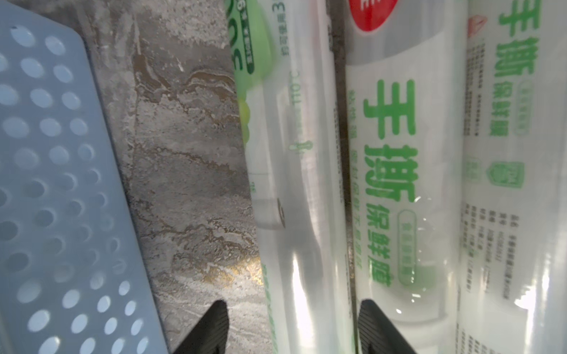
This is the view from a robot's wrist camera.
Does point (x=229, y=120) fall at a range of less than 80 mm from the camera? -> No
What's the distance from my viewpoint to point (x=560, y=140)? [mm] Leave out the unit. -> 78
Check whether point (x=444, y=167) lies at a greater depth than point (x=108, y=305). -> No
